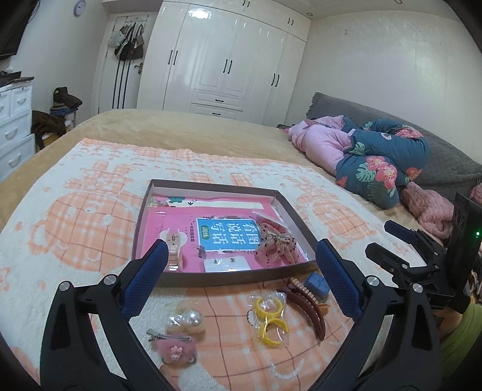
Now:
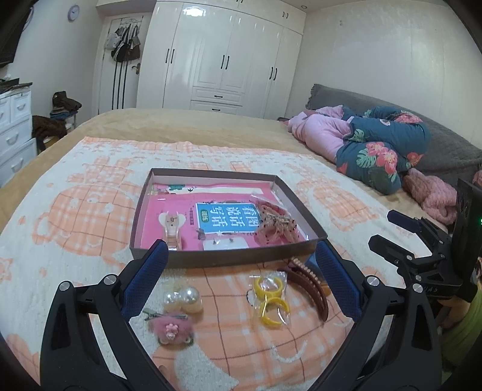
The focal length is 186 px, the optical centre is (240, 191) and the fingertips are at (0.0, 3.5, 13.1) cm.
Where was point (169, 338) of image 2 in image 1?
[174, 359]
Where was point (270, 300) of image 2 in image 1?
[270, 320]
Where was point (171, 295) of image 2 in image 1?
[174, 318]
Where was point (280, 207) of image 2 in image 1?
[281, 225]
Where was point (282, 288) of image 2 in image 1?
[281, 308]
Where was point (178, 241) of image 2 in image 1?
[179, 259]
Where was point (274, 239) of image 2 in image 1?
[274, 259]
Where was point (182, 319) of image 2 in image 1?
[186, 342]
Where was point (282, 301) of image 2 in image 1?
[281, 321]
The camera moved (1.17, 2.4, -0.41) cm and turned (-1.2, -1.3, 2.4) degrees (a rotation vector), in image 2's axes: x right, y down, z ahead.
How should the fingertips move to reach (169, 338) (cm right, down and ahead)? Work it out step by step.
In image 1: (174, 359)
Lens distortion: too large to triangulate
Depth ~ 12.2 cm
Right of the camera ~ -6.6 cm
Down from the camera ~ 13.6 cm
From the fingertips = (right, down, depth) - fingertips = (-6.6, 13.6, 12.2) - (0.0, 3.5, 13.1) = (-6.6, 10.1, -0.9) cm
Would the fingertips close on that exact spot? no
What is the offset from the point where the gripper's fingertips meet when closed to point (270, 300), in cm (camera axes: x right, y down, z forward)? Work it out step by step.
In image 1: (270, 320)
Lens distortion: too large to triangulate
Depth ~ 19.0 cm
Right of the camera ~ 3.5 cm
Down from the camera ~ 12.8 cm
From the fingertips = (right, down, depth) - fingertips = (3.5, 12.8, 19.0) - (0.0, 3.5, 13.1) = (3.5, 9.3, 5.9) cm
Would the fingertips close on that exact spot? no
